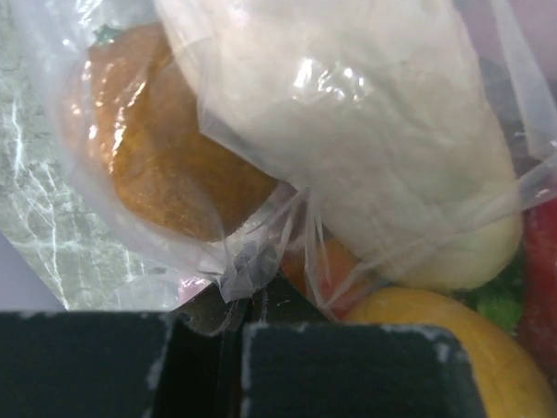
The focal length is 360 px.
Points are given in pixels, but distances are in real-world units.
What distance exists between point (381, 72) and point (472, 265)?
8.0 centimetres

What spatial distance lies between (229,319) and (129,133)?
0.08 metres

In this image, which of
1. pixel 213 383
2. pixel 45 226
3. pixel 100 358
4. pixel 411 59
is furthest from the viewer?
pixel 45 226

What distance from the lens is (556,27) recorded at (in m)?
0.10

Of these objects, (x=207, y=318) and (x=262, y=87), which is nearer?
(x=207, y=318)

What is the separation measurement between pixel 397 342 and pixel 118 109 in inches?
4.64

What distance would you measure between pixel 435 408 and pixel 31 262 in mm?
238

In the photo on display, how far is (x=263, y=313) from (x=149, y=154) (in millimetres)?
74

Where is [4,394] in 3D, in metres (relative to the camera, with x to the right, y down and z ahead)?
(-0.023, 0.015, 0.029)

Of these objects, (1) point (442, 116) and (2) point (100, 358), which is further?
(1) point (442, 116)

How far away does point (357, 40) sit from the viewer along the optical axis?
11.4 centimetres

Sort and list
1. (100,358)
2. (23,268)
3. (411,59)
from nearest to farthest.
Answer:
(100,358) < (411,59) < (23,268)

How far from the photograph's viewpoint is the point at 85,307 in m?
0.23

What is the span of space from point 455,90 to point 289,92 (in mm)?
54

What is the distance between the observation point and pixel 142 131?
0.401 ft

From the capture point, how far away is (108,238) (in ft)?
0.61

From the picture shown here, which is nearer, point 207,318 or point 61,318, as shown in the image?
point 61,318

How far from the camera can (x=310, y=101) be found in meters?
0.12

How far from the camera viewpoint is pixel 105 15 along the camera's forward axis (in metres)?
0.12

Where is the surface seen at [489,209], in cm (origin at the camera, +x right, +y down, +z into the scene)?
(7.6, 0.0, 12.9)

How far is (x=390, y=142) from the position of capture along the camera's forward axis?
12.6 centimetres

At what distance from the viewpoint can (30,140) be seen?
0.15 m

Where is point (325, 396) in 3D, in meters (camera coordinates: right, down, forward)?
(0.004, 0.015, 0.029)
